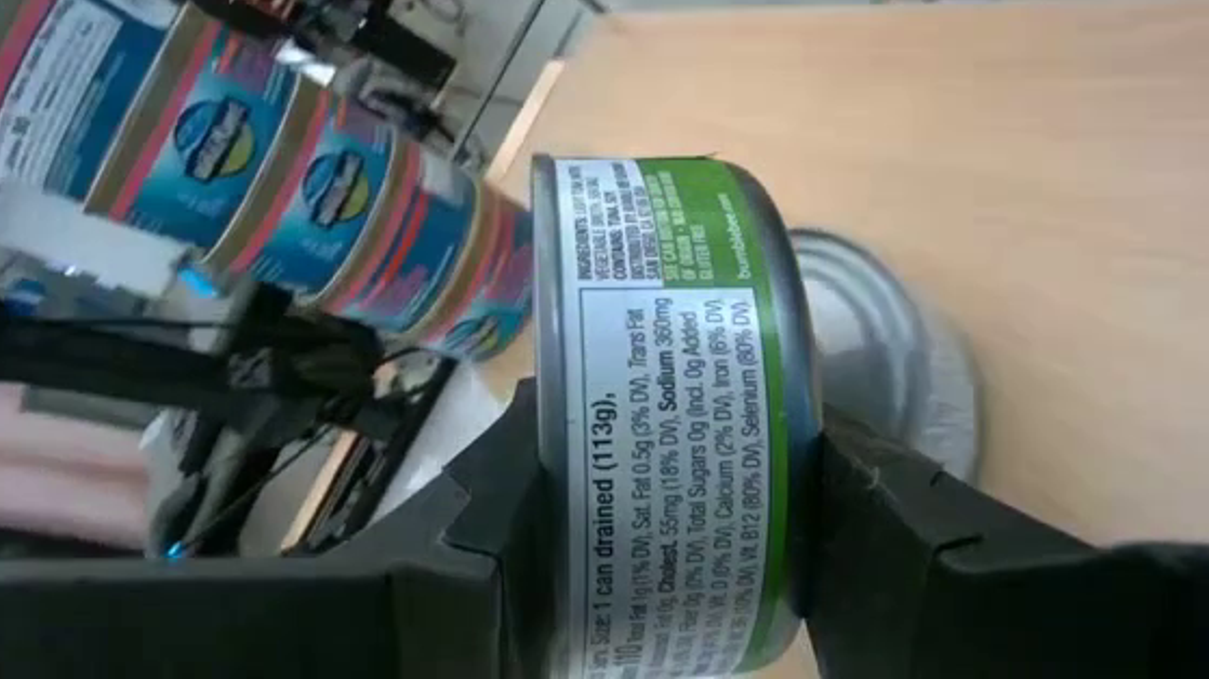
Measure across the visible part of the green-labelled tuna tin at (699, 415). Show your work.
Physical span ≈ 3.4 cm
Edges: (542, 419), (819, 412)
Apparent span = sqrt((819 - 542)^2 + (419 - 412)^2) = 277 px
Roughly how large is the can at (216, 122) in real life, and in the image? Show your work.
Physical span ≈ 7.6 cm
Edges: (161, 234), (256, 42)
Apparent span = sqrt((256 - 161)^2 + (234 - 42)^2) = 214 px
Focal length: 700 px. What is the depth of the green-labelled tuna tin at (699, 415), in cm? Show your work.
Depth = focal length * physical span / apparent span = 700 * 3.4 / 277 = 8.6 cm
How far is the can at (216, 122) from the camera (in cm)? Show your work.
Depth = focal length * physical span / apparent span = 700 * 7.6 / 214 = 24.9 cm
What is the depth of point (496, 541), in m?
0.061
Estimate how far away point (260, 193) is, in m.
0.244
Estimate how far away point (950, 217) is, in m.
0.182
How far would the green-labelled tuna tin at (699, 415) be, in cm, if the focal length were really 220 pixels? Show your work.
Depth = focal length * physical span / apparent span = 220 * 3.4 / 277 = 2.7 cm
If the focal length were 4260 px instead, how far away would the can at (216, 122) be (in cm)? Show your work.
Depth = focal length * physical span / apparent span = 4260 * 7.6 / 214 = 151.3 cm
